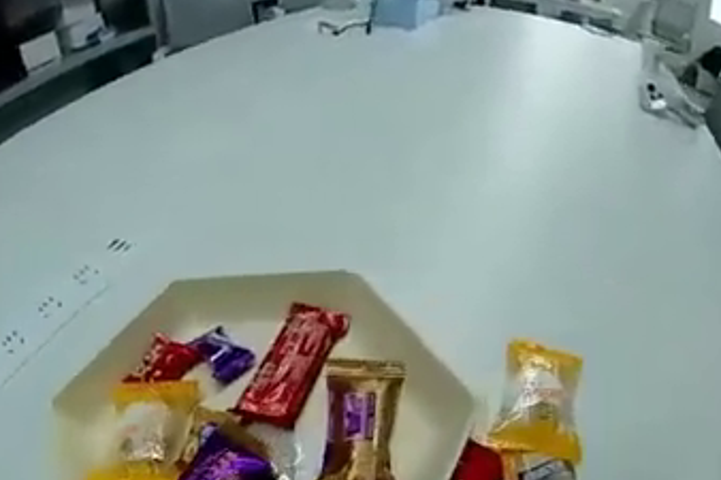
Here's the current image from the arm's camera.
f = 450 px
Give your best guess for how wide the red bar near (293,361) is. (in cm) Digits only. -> 3.1
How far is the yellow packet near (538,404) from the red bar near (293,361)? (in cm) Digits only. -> 13.0
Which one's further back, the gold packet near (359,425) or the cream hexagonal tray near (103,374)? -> cream hexagonal tray
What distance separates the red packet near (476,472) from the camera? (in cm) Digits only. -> 19.1
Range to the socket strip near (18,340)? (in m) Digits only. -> 0.292
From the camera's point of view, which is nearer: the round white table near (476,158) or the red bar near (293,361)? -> red bar
